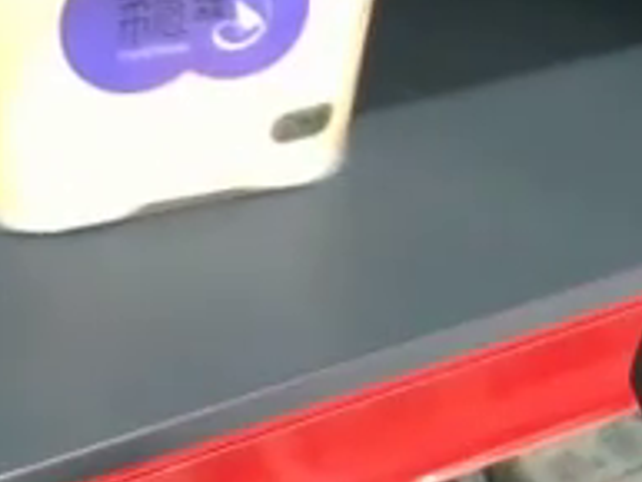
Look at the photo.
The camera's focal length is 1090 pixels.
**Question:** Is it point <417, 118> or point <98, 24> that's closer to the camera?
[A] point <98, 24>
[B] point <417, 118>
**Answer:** A

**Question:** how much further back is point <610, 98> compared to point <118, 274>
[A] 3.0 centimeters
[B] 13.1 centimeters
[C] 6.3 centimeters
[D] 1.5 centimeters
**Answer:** B

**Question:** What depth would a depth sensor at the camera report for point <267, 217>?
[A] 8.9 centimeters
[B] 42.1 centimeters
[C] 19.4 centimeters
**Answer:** B

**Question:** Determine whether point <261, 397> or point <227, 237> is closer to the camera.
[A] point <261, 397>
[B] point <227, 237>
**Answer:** A

